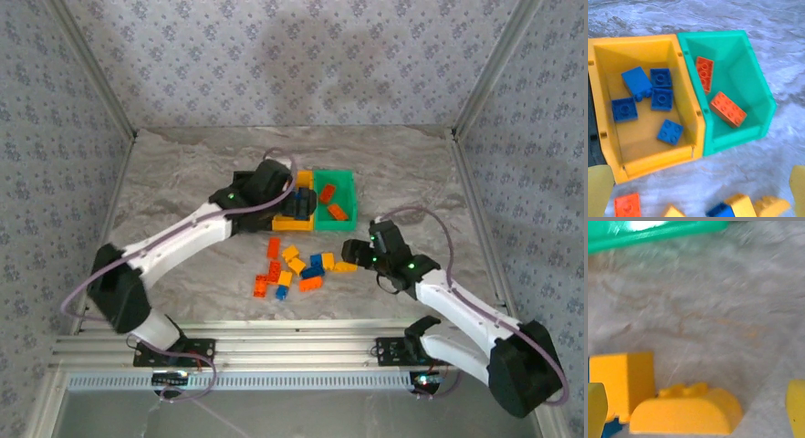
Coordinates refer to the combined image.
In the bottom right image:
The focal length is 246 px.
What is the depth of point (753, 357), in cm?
15.6
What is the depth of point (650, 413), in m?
0.143
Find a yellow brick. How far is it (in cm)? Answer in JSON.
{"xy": [686, 410], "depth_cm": 13.5}
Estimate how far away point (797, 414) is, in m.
0.085
